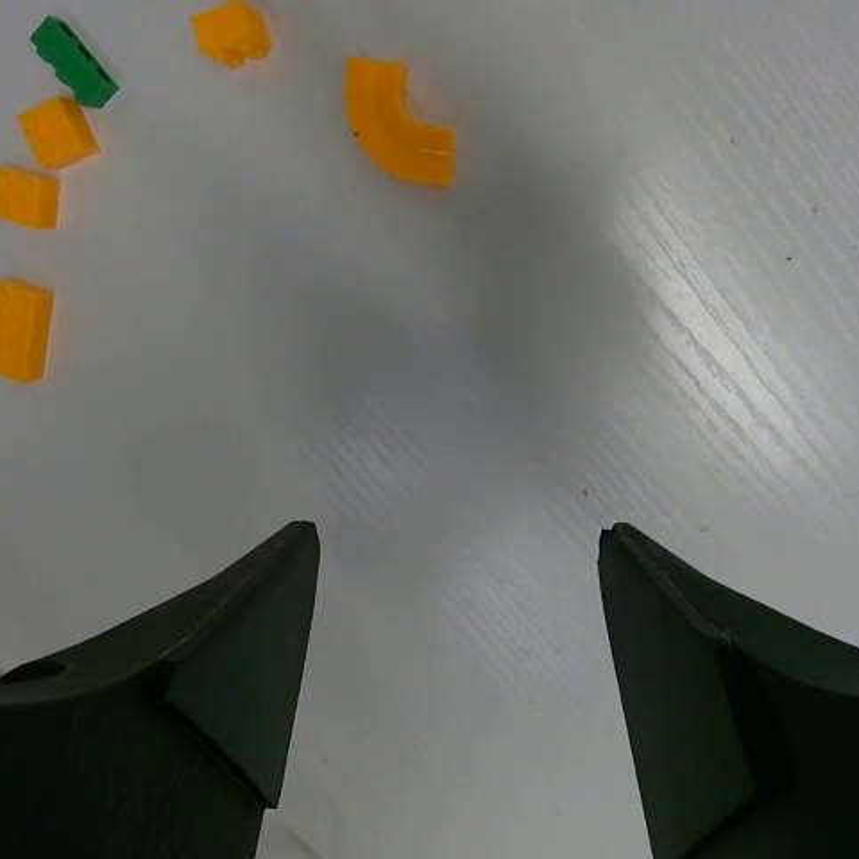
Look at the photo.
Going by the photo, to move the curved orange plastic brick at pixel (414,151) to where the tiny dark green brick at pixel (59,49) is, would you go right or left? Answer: left
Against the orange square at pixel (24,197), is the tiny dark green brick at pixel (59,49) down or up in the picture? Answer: up
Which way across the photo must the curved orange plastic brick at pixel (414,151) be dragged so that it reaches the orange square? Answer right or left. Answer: left
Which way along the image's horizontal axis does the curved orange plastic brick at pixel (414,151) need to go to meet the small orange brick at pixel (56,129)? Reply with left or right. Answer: left
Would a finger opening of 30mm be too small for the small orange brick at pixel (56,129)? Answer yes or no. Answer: no
